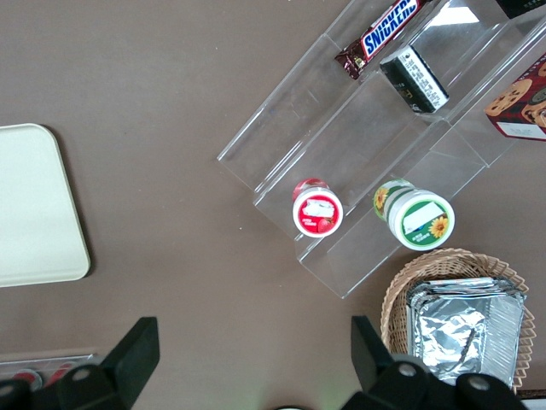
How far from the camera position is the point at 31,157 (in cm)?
52.3

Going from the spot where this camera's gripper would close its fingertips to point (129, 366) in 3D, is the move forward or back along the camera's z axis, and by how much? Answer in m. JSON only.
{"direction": "back", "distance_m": 0.044}

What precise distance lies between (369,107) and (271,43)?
17.7 centimetres

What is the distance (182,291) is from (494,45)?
58.9cm

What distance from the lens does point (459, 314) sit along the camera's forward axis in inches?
20.21

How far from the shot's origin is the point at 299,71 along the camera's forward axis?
0.482 meters

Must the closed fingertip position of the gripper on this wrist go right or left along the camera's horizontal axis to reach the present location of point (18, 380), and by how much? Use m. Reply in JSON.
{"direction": "left", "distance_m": 0.066}

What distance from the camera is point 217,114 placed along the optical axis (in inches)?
19.72

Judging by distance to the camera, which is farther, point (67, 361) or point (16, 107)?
point (67, 361)

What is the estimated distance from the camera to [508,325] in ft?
1.624

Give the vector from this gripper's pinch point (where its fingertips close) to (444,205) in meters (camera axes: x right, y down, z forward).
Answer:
(0.158, -0.053, 0.134)

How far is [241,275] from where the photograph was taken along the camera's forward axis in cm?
57.0

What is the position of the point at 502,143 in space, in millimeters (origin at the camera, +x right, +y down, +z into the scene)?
(249, -68, 359)

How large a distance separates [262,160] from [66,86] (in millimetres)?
318

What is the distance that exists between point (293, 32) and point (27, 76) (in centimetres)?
40.4

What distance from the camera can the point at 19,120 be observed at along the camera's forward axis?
1.672ft

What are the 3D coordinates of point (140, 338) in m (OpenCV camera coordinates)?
(-0.050, 0.049, 0.119)

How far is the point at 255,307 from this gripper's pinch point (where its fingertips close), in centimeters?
45.0

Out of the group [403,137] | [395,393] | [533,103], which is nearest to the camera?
[395,393]

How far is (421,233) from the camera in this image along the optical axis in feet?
0.972

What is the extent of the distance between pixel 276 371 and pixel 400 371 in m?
0.592

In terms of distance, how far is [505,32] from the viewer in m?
0.402

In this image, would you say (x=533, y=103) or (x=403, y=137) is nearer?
(x=533, y=103)

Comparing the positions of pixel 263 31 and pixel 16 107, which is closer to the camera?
pixel 263 31

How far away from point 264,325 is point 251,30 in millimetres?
485

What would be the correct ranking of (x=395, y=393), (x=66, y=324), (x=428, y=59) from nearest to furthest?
1. (x=395, y=393)
2. (x=428, y=59)
3. (x=66, y=324)

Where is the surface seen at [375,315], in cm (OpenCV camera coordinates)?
(17.6, 19.6, 58.4)
